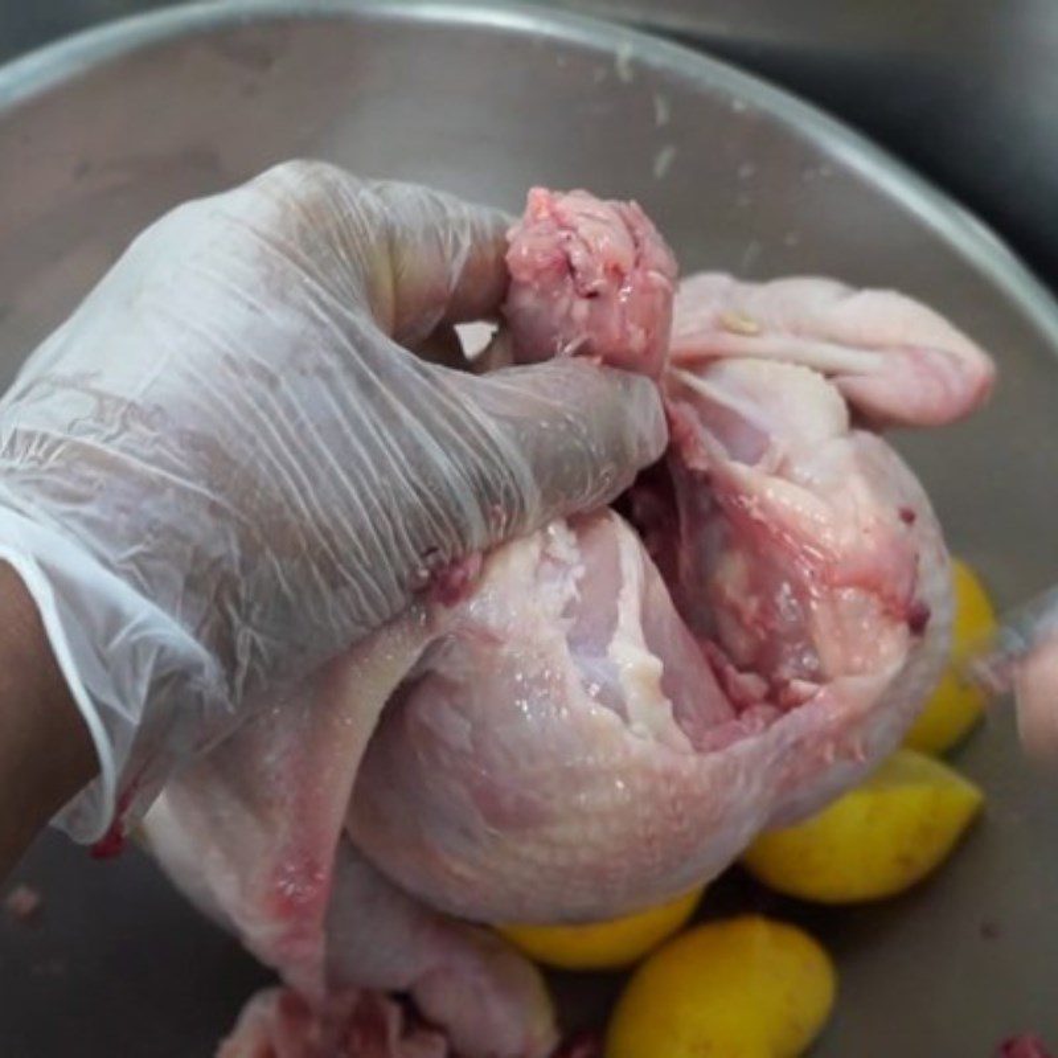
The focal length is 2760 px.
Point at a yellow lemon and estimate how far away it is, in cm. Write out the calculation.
Pixel: (870, 835)
Endpoints: (765, 882), (976, 787)
Size in the image = sqrt((976 - 765)^2 + (882 - 787)^2) = 231 px
Physical size ≈ 6.8 cm
Depth = focal length * physical size / size in the image = 2760 * 6.8 / 231 = 81.2 cm
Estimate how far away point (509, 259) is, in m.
0.71
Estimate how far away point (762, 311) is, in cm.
79.8
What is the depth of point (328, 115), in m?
0.94
